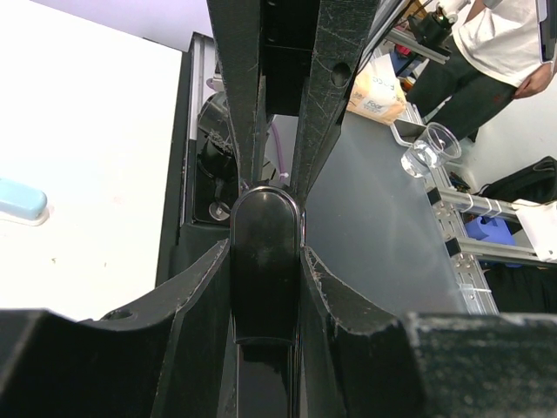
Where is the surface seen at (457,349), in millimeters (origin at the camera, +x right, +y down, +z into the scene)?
(18, 13, 33)

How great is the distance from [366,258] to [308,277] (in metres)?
0.49

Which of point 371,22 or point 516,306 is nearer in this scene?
point 371,22

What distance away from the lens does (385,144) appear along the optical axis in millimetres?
762

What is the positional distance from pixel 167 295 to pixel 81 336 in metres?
0.06

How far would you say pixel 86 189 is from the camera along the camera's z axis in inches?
16.46

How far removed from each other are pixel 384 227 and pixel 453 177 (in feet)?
6.90

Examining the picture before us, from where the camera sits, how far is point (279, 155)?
1.955 ft

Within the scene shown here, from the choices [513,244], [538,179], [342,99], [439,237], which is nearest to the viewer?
[342,99]

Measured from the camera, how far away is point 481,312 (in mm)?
622

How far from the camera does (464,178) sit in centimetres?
239.8

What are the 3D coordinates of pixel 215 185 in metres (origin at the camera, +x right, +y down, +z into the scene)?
(-0.088, -0.040, 0.490)

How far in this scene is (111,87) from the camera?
1.674ft

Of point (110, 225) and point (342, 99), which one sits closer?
point (342, 99)

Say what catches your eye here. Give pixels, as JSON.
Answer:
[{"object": "slim black stapler", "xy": [265, 287]}]

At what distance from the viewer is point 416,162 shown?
2.399ft

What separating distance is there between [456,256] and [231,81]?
651 mm

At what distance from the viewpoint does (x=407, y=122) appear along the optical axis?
0.82m
